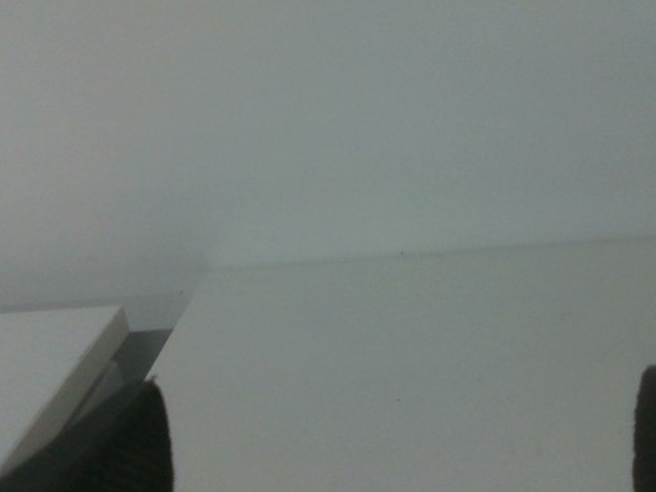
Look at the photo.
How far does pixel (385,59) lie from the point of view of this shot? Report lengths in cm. 59
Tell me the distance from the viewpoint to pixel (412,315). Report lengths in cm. 56
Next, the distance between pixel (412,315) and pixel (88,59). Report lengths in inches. 13
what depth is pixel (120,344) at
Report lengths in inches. 24
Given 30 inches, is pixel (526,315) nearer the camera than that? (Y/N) Y.
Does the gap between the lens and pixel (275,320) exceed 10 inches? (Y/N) Y.
